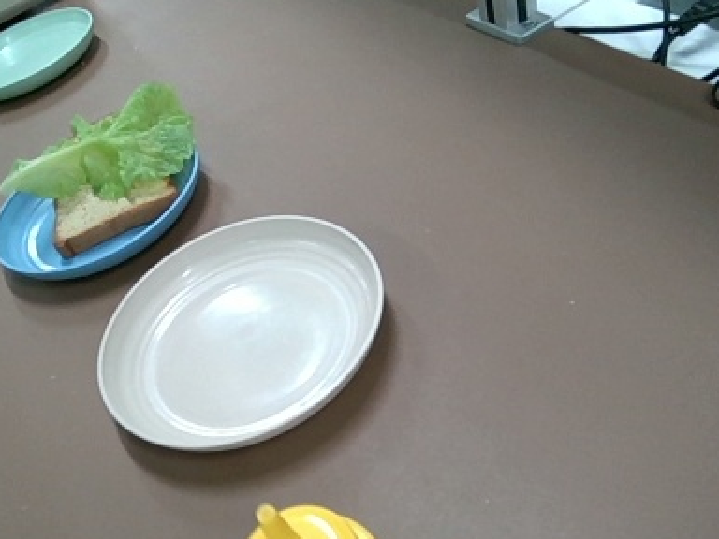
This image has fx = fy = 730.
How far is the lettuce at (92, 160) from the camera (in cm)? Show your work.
True size ≈ 15.5 cm
Edges: (26, 192), (190, 114)
Size in pixels = √((190 - 26)² + (192 - 114)²) = 182 px
Distance = focal length · true size / size in pixels = 730 · 15.5 / 182 = 62.2 cm
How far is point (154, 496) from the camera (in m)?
0.432
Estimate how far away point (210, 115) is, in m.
0.726
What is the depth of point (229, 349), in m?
0.488
